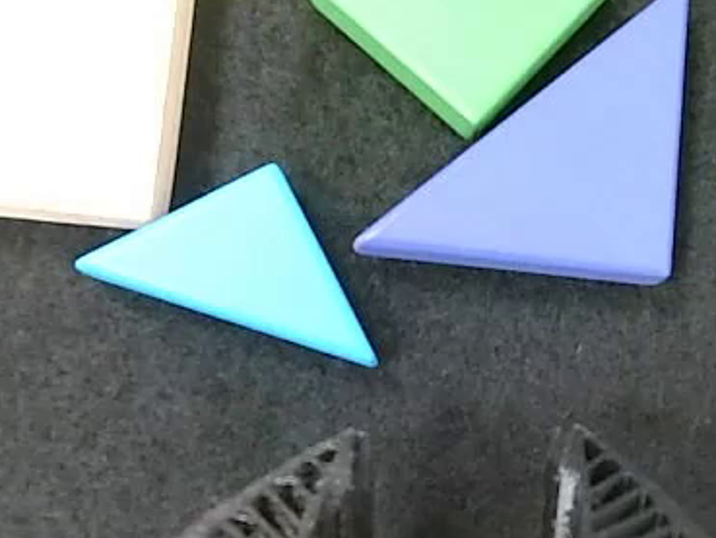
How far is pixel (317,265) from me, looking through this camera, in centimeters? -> Roughly 13.8cm.
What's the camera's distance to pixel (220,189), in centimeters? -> Roughly 14.1cm.
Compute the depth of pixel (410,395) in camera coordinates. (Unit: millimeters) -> Roughly 145mm.
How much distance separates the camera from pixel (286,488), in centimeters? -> Roughly 11.4cm.
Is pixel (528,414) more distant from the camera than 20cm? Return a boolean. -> False
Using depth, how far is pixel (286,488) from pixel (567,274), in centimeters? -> Roughly 6.1cm.
